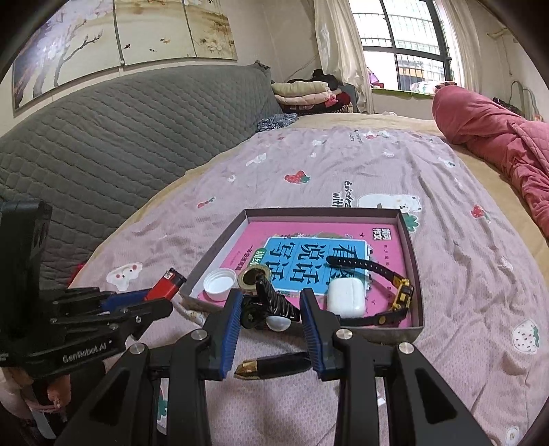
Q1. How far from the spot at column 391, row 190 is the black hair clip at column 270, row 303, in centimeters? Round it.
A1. about 45 cm

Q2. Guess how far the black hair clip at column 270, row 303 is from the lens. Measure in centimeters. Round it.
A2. about 10 cm

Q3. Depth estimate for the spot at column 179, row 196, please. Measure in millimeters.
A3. about 573 mm

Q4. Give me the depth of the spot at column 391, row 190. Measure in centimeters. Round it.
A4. about 42 cm

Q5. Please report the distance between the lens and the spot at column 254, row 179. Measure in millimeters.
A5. about 596 mm

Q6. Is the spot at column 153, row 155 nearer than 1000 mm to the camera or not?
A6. yes

